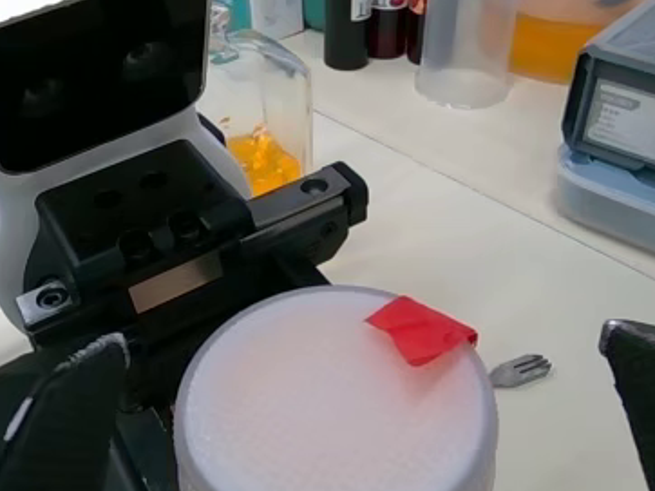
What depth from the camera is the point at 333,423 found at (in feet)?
0.281

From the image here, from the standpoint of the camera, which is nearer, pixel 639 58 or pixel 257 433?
pixel 257 433

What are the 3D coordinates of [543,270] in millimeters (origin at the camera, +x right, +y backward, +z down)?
(120, -399, 15)

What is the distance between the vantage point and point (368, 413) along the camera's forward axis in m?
0.087

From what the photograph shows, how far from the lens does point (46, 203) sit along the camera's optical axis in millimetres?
136

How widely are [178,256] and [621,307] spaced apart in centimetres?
30.4

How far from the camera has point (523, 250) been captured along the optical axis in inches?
16.20

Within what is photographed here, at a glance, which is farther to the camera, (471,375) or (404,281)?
(404,281)

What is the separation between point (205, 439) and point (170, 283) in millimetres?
58

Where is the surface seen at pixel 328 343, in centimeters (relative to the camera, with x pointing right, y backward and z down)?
(0.0, -9.6, 1.3)

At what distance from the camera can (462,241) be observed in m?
0.419

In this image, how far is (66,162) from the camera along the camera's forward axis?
0.133 m

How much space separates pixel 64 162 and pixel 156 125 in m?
0.019

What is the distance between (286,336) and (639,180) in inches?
14.17

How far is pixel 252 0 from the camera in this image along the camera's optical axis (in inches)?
23.64

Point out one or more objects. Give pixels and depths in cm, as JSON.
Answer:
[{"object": "cap", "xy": [333, 433], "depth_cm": 8.4}]

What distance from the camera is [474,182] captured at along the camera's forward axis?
468 mm

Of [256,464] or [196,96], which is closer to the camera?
[256,464]
